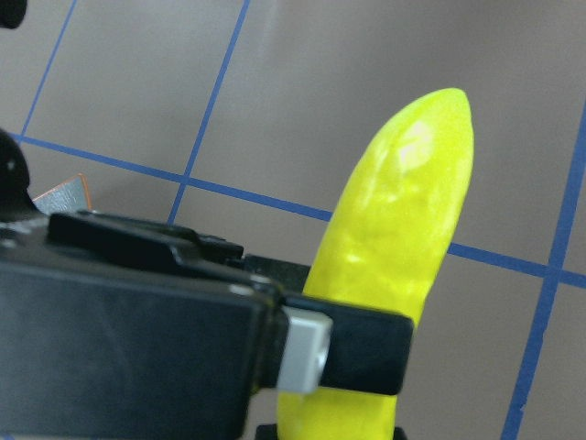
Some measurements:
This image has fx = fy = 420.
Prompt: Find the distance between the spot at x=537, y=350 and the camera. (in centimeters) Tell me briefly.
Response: The distance from the camera to the spot at x=537, y=350 is 31.7 centimeters.

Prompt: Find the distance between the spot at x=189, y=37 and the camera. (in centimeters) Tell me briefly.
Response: The distance from the camera to the spot at x=189, y=37 is 58.3 centimeters.

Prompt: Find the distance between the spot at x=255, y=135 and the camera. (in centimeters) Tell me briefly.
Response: The distance from the camera to the spot at x=255, y=135 is 49.0 centimeters.

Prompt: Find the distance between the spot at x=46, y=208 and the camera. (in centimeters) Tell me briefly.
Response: The distance from the camera to the spot at x=46, y=208 is 55.6 centimeters.

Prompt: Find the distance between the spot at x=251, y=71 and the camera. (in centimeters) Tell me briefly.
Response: The distance from the camera to the spot at x=251, y=71 is 51.5 centimeters.

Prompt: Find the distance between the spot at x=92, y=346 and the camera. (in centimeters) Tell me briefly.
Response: The distance from the camera to the spot at x=92, y=346 is 7.7 centimeters.

